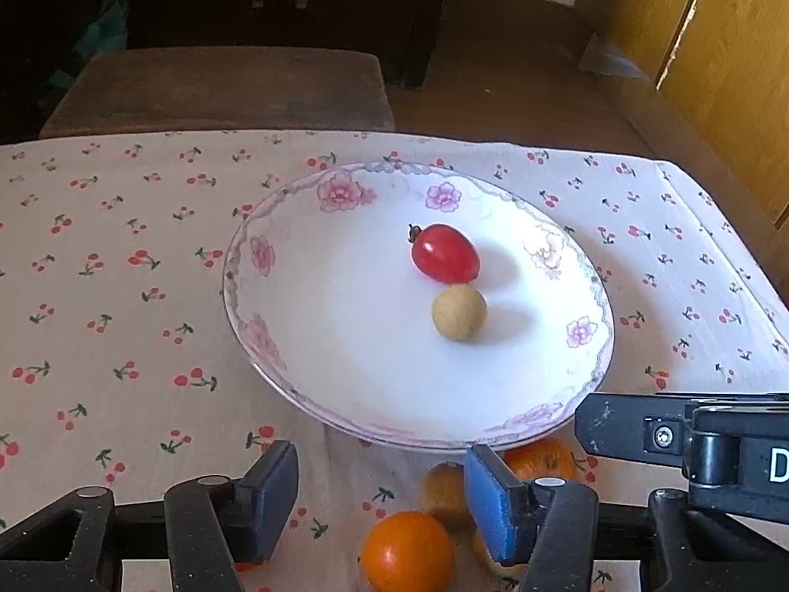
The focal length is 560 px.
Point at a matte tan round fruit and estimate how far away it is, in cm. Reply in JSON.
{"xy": [459, 313], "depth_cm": 25.2}
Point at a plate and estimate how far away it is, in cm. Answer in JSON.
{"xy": [312, 300], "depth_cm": 26.8}
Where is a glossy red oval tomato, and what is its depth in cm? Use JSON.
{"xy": [443, 252], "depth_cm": 27.6}
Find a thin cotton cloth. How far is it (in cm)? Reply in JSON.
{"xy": [36, 300], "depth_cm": 24.7}
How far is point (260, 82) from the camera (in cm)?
41.9
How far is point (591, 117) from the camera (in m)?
1.03
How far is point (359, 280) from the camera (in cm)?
28.2
